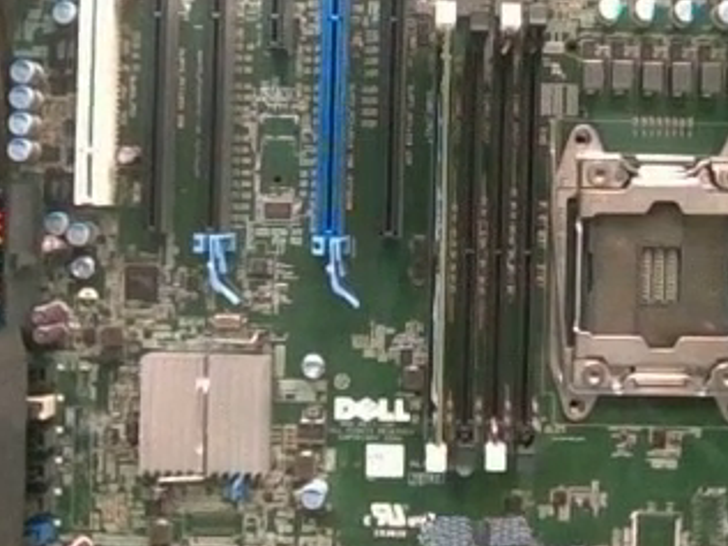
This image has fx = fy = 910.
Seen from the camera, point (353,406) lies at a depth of 33.1cm.
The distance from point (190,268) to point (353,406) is 7.7cm.
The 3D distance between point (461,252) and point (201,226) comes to 9.4cm.
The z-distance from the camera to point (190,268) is 33.2cm.
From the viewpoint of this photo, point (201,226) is 33.0cm away.
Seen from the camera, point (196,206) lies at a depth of 33.0cm.
